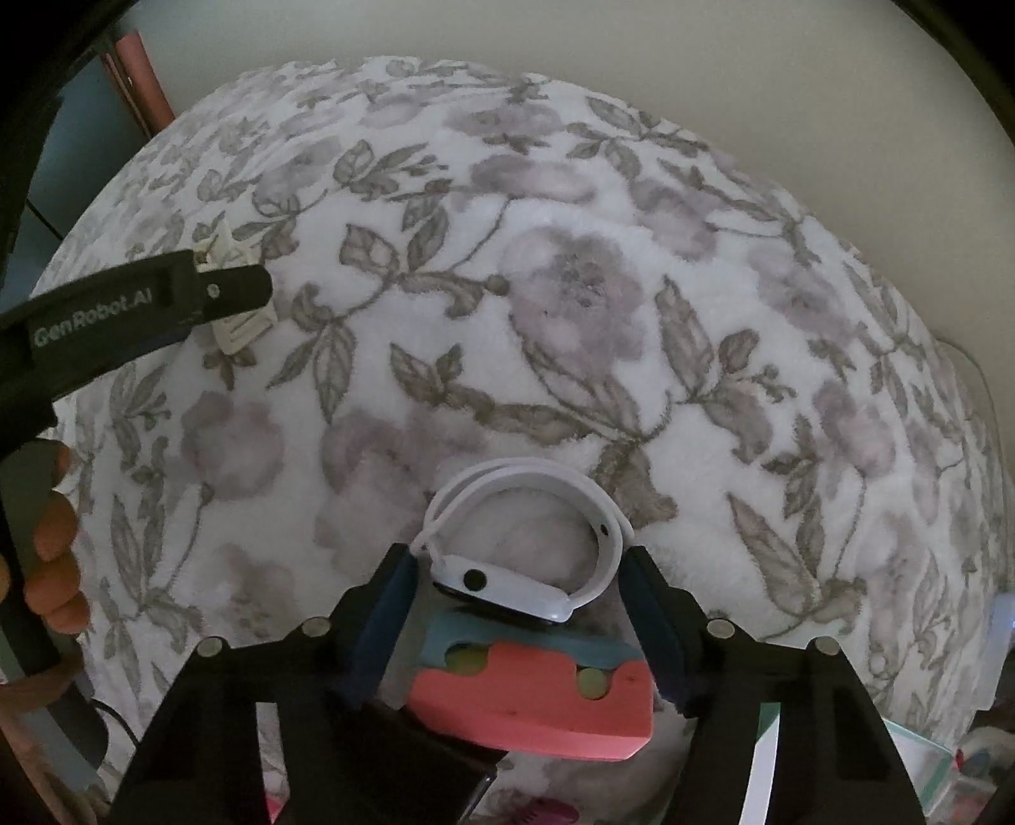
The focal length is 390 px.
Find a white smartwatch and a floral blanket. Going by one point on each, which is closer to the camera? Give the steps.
White smartwatch: at (463, 577), depth ≈ 10.0 cm
Floral blanket: at (502, 264), depth ≈ 15.4 cm
Depths: 10.0 < 15.4
Answer: white smartwatch
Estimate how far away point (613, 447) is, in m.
0.135
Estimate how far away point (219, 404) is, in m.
0.138
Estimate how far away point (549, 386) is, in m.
0.140
